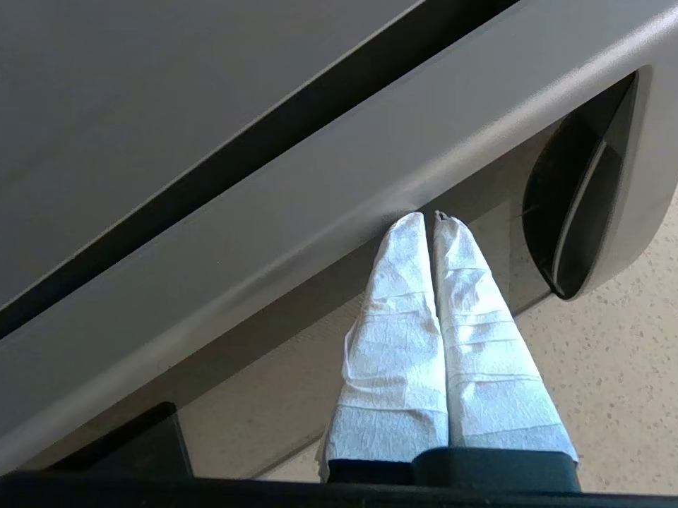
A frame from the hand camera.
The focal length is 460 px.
Input: How far away from the viewer does pixel (563, 324) sit? No need to be exact. Don't use digits.
Output: Three hundred fifty millimetres
Input: How far away from the viewer does pixel (96, 302) sit? No need to be exact. Don't use digits.
Output: One hundred ten millimetres
Input: How far away from the viewer does pixel (310, 59) sit? No need to be exact. Don't use digits.
Output: One hundred nine millimetres
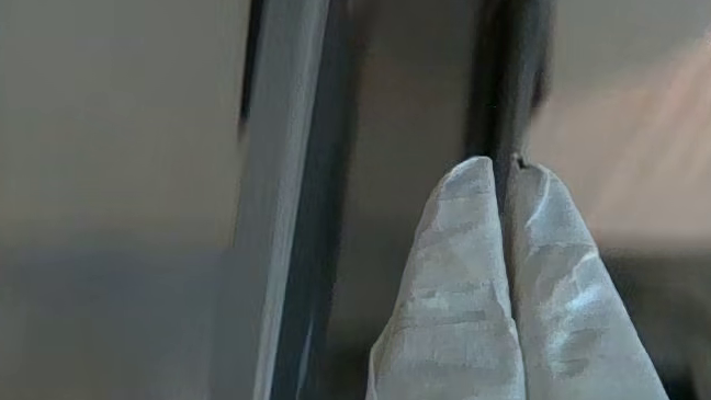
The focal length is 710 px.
Input: How far away from the viewer does pixel (116, 215) sit? No need to be exact. Don't use digits.
Output: Eight hundred seven millimetres
Input: How far away from the viewer does pixel (113, 129) sit? No need to be exact. Don't use digits.
Output: Eight hundred twenty-five millimetres
Input: How far away from the viewer does pixel (103, 265) sit? No need to be exact. Don't use digits.
Output: Eight hundred thirteen millimetres
